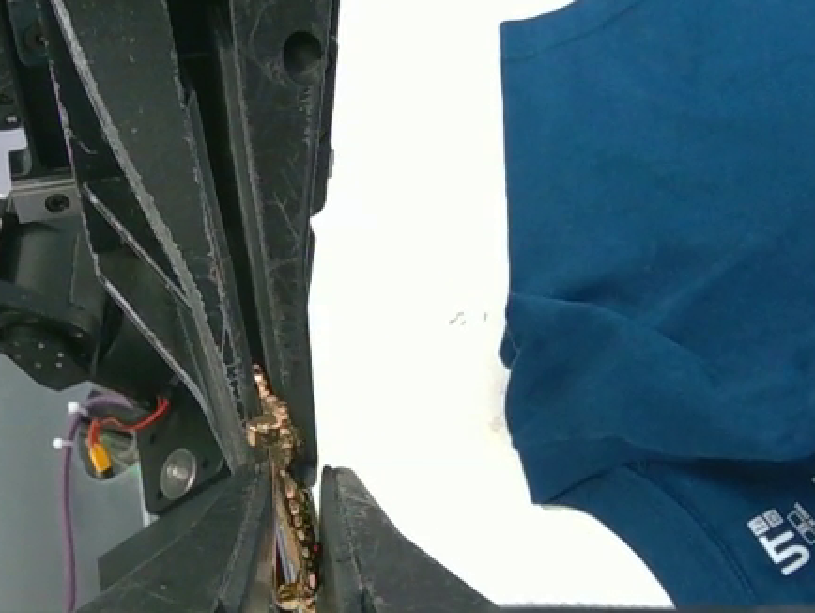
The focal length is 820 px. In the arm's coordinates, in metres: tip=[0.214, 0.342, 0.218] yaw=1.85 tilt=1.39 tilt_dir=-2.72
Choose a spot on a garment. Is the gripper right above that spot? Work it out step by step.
Garment: at (800, 136)
Where the gripper would land: (294, 478)
Offset right in the image ~ 0.090 m
Offset up in the image ~ 0.177 m
Image right, in the arm's axes = (cos(yaw), sin(yaw)) = (cos(1.85), sin(1.85)) = (-0.276, 0.961)
Image up, in the arm's axes = (-sin(yaw), cos(yaw)) = (-0.961, -0.276)
Move = offset right * image right + offset up * image up = 0.090 * (-0.276, 0.961) + 0.177 * (-0.961, -0.276) = (-0.195, 0.038) m
New position = tip + move = (0.214, 0.342) + (-0.195, 0.038) = (0.019, 0.380) m
Length of the move = sqrt((-0.195)**2 + 0.038**2) = 0.199 m
Lined up (within 0.02 m)? 0.199 >= 0.02, so no
